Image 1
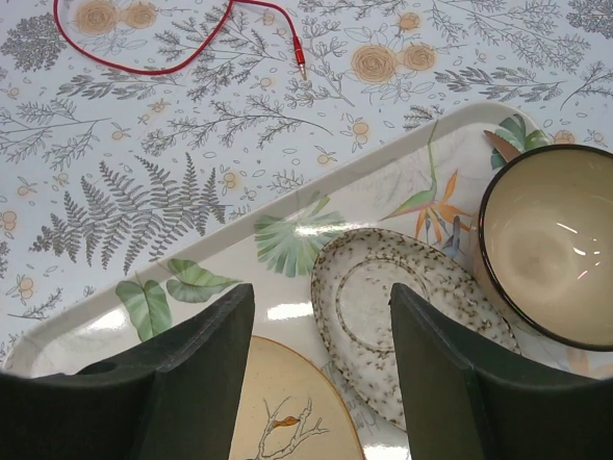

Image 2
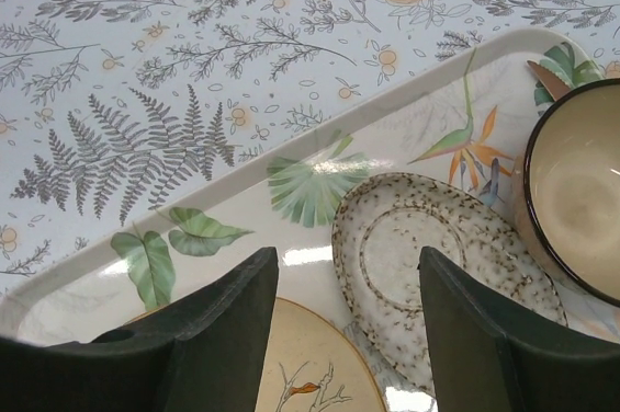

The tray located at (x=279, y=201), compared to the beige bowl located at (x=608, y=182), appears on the left side in the image.
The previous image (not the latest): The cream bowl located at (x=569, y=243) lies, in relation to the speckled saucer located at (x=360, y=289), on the right side of it in the image.
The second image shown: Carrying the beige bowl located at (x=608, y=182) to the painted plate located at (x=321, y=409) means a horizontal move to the left in the frame.
